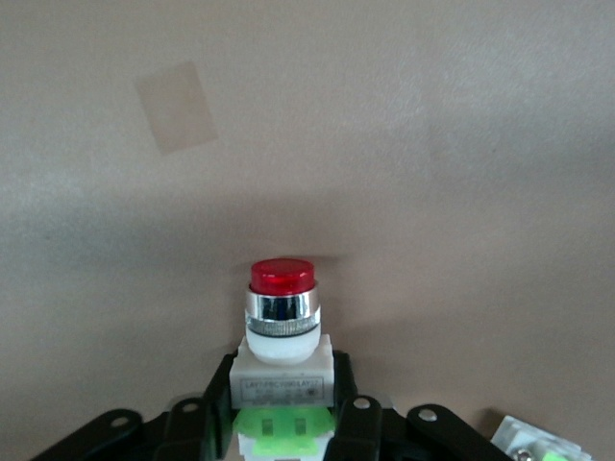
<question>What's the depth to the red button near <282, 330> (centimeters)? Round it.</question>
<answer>Around 13 cm</answer>
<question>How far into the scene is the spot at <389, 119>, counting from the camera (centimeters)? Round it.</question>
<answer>Around 14 cm</answer>
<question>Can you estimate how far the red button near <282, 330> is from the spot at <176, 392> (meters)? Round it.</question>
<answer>Around 0.06 m</answer>
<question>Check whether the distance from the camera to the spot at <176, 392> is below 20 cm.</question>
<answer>Yes</answer>
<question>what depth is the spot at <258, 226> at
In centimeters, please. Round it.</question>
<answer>Around 15 cm</answer>
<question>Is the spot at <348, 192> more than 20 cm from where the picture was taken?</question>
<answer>No</answer>
